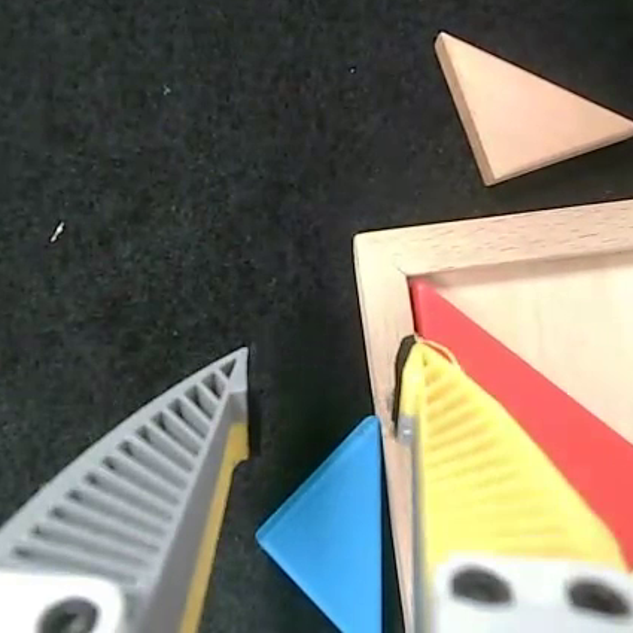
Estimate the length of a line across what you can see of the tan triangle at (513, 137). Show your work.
True span ≈ 2.6 cm
Endpoints: (492, 184), (542, 78)
Apparent span = sqrt((542 - 492)^2 + (184 - 78)^2) = 117 px
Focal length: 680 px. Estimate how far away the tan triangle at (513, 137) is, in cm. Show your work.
Depth = focal length * true span / apparent span = 680 * 2.6 / 117 = 15.1 cm
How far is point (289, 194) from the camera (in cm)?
15.2
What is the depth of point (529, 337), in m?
0.145
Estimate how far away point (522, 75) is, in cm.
14.9
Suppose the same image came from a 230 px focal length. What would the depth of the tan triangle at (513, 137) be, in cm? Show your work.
Depth = focal length * true span / apparent span = 230 * 2.6 / 117 = 5.1 cm
